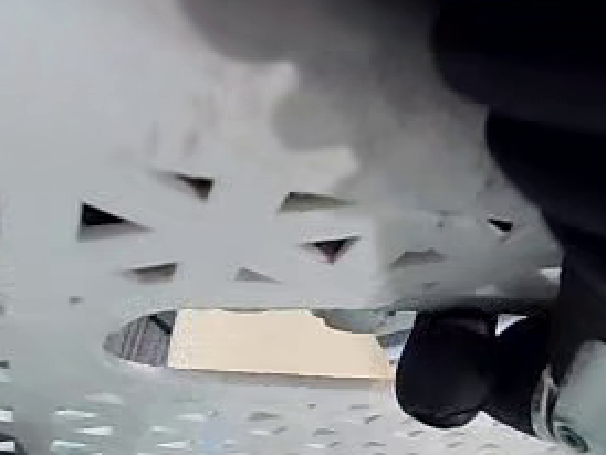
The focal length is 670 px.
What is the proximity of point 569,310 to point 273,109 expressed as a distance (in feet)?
0.136

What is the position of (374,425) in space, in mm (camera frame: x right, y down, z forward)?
(19, 52, 169)

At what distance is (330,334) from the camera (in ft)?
0.451

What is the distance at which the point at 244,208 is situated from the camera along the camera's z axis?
69 mm

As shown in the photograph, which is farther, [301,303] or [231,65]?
[301,303]

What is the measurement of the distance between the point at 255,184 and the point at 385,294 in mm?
33

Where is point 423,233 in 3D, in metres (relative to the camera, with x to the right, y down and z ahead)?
(0.014, 0.001, 0.076)

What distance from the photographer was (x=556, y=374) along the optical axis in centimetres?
8.5

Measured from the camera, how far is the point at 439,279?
0.291ft

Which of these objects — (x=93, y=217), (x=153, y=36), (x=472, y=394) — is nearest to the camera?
(x=153, y=36)

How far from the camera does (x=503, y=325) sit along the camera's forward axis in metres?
0.110

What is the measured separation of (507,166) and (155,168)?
3.1 centimetres

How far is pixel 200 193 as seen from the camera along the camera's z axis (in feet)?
0.219

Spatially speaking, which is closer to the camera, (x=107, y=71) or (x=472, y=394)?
(x=107, y=71)

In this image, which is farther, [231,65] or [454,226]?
[454,226]

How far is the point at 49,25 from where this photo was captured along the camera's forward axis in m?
0.050

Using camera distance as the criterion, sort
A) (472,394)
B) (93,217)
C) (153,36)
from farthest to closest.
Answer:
(472,394), (93,217), (153,36)

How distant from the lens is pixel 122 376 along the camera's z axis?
11.7 cm

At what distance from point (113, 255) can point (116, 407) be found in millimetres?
65

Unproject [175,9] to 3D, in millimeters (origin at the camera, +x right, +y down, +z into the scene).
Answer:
(-8, -15, 50)

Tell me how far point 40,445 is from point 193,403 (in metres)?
0.032

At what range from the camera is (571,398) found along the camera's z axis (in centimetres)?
8.1

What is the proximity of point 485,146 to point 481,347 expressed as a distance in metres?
0.053
